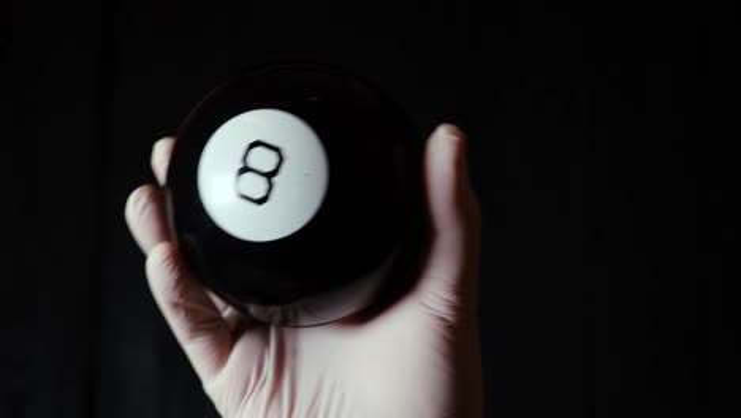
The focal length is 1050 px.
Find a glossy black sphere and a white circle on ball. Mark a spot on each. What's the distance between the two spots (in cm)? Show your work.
Glossy black sphere: pixel (344, 212), depth ~ 38.5 cm
White circle on ball: pixel (263, 174), depth ~ 38.7 cm
Difference across the image ~ 3.3 cm
Depth difference = 38.7 - 38.5 = 0.2 cm
Distance = sqrt(difference across the image**2 + depth difference**2) = sqrt(3.3**2 + 0.2**2) = 3.3 cm
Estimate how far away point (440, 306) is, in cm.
45.1
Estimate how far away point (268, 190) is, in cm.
38.7
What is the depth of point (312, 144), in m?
0.39
